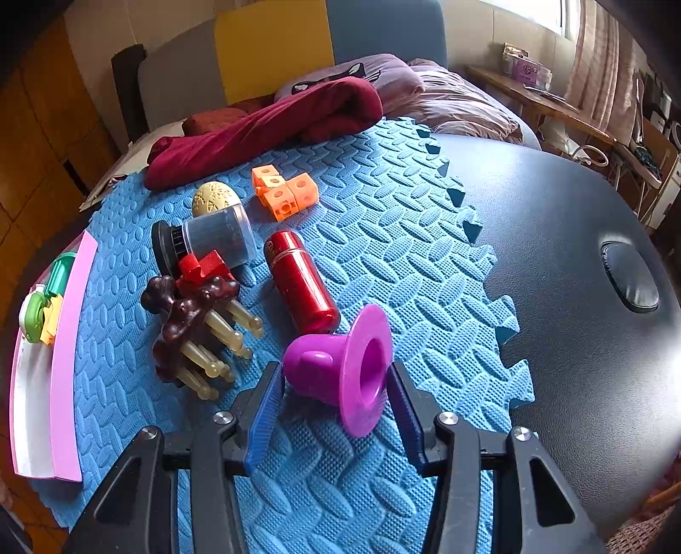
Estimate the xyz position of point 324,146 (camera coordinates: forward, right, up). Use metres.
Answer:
(0.266, -0.012, 0.174)

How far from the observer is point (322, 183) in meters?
0.23

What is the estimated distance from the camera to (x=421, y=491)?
0.10m

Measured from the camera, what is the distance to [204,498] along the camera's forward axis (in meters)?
0.04

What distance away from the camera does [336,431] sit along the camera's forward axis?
4.76 inches

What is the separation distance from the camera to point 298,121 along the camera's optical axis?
0.763ft

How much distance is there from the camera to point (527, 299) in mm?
149

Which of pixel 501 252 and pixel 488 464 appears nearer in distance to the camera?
pixel 488 464

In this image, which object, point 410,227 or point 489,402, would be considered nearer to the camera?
point 489,402

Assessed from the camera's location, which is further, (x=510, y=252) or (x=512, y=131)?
(x=512, y=131)

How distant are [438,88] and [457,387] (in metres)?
0.54

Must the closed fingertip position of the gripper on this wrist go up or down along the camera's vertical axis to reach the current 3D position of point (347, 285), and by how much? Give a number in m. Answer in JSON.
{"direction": "up", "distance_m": 0.044}

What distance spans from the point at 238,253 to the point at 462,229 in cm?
16.6

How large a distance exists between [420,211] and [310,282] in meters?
0.12

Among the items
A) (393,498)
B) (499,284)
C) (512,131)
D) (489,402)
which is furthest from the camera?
(512,131)

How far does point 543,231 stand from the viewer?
18.4 cm

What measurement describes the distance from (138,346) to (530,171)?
1.543ft

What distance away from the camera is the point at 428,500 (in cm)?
9.5

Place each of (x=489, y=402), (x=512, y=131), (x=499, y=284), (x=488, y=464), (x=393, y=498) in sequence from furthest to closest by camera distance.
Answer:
(x=512, y=131), (x=499, y=284), (x=489, y=402), (x=393, y=498), (x=488, y=464)

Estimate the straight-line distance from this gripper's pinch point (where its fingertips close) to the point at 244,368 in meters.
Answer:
0.06

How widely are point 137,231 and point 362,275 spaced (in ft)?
0.87

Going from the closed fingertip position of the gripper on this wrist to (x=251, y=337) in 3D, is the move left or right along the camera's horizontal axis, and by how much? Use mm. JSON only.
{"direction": "left", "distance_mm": 52}

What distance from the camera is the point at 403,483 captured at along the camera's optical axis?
10.2 centimetres

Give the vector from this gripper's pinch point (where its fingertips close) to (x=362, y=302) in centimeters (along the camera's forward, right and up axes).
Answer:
(3.0, 1.6, 3.4)

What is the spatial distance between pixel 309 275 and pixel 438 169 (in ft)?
0.62

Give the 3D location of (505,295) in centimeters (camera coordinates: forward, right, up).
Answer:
(15.1, 11.6, 0.2)

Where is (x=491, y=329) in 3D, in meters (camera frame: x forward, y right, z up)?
(0.140, 0.097, -0.019)
